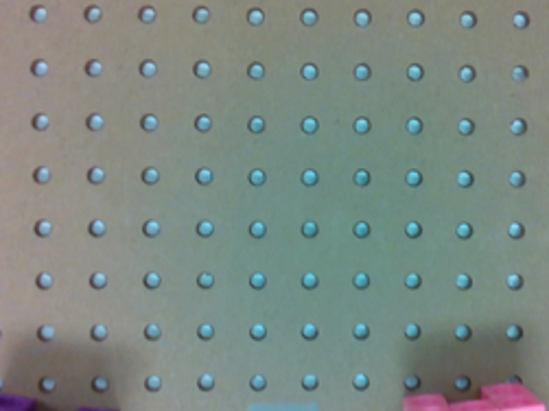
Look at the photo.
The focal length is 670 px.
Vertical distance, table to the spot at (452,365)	0.0 centimeters
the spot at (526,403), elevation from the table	3.5 centimeters
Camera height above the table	32.7 centimeters
